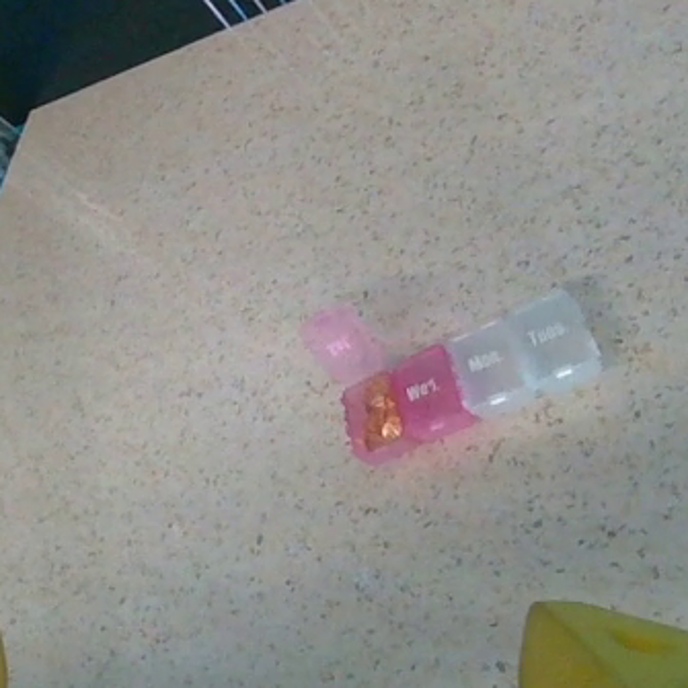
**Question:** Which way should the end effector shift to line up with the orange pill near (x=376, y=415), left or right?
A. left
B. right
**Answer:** B.

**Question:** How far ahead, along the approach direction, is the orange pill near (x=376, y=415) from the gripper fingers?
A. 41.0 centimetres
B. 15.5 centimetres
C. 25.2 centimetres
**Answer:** C.

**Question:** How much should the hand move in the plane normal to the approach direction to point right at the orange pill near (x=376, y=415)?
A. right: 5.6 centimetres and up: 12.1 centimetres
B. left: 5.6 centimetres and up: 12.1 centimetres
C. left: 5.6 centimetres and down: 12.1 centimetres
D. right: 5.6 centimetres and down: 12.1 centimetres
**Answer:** D.

